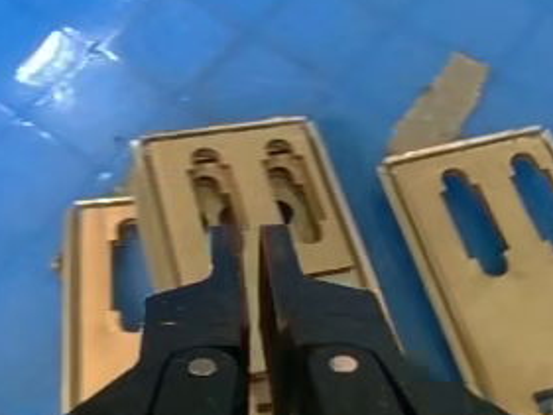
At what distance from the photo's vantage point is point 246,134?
20.9cm

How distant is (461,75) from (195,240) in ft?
0.30

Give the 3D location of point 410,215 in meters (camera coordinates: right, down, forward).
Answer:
(0.031, 0.002, 0.208)

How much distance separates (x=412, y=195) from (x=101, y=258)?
0.08 metres

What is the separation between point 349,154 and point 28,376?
96mm

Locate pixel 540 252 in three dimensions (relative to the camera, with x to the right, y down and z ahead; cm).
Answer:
(6.0, 1.1, 20.5)

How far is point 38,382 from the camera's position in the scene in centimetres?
18.4

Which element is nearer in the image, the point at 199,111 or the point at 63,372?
the point at 63,372

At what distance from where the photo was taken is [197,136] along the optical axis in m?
0.21

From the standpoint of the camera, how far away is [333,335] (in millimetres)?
126

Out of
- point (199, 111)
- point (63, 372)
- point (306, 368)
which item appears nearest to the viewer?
point (306, 368)

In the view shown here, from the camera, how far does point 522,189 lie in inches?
8.55

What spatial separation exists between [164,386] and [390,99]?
13.7 centimetres

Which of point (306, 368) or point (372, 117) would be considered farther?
point (372, 117)

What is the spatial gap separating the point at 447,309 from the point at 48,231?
0.10 metres

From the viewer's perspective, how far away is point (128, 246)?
0.20 metres

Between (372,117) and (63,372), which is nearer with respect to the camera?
(63,372)

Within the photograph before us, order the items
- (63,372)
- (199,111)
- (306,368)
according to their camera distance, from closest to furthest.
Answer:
(306,368), (63,372), (199,111)

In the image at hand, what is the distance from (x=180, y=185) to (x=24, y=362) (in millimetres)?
53

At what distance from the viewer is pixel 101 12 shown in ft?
0.80

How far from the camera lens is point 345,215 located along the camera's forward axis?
203 mm

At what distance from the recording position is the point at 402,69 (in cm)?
23.5

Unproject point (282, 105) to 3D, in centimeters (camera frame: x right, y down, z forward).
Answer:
(0.1, -2.7, 22.8)
